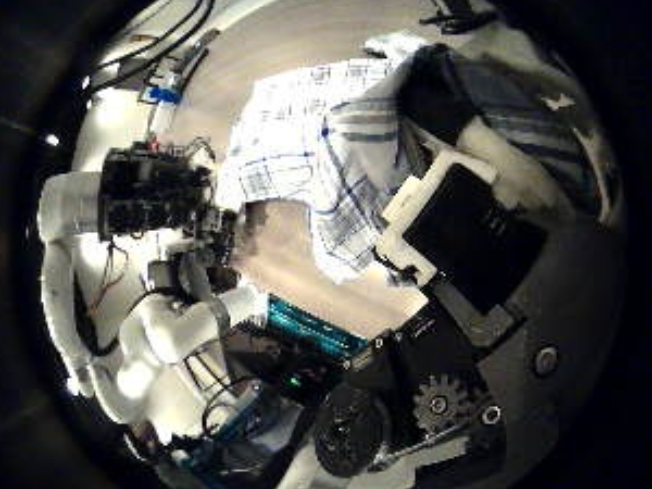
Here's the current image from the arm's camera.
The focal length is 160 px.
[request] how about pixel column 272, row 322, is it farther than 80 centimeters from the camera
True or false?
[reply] false
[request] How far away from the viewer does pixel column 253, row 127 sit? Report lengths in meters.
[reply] 0.259 meters
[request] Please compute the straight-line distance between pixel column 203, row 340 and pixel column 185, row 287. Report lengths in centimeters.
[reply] 155.2 centimeters
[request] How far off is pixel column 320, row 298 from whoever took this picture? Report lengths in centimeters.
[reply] 27.8 centimeters
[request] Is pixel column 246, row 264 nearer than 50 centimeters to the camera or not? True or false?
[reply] true
